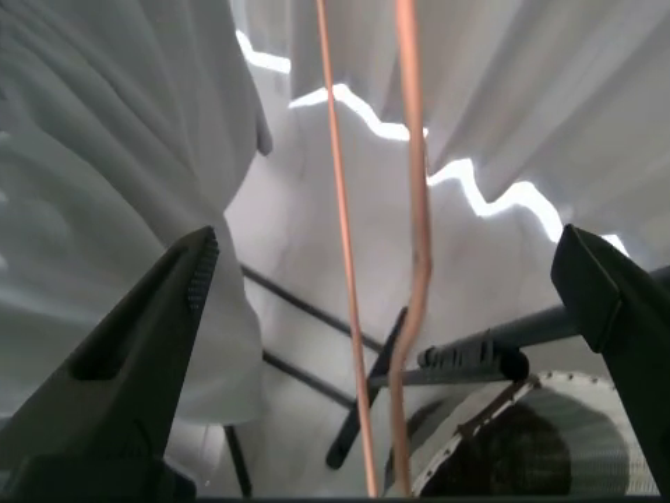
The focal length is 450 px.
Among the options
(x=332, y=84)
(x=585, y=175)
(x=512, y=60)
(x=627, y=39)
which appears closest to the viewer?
(x=627, y=39)

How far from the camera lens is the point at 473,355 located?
39.7 cm

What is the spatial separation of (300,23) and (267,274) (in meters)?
0.607

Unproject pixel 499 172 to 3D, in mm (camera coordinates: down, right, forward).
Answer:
(-200, 417, 1117)

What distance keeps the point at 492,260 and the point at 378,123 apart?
1.604 feet

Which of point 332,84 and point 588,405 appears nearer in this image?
point 588,405

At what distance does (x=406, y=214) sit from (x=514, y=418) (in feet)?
1.818

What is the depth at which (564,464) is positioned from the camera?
90.7cm

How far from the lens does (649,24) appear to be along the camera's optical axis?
65.3 centimetres

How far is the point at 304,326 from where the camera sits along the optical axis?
108.6 cm

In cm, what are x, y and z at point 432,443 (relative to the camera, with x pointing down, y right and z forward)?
(29.1, 14.8, 67.3)

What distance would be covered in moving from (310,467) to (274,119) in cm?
89.1

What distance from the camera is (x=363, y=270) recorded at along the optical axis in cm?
114.3

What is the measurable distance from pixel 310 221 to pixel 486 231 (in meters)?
0.473

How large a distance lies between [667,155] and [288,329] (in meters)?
0.881

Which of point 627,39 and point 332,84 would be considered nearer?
point 627,39

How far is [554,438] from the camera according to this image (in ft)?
3.016

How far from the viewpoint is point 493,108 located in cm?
96.6

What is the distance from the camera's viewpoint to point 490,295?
1.154m

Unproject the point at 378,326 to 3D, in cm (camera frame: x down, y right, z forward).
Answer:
(18.3, 11.0, 110.3)

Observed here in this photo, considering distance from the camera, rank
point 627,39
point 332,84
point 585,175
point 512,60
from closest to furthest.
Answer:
point 627,39 < point 512,60 < point 585,175 < point 332,84

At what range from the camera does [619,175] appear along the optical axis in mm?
953

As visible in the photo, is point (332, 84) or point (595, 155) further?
point (332, 84)
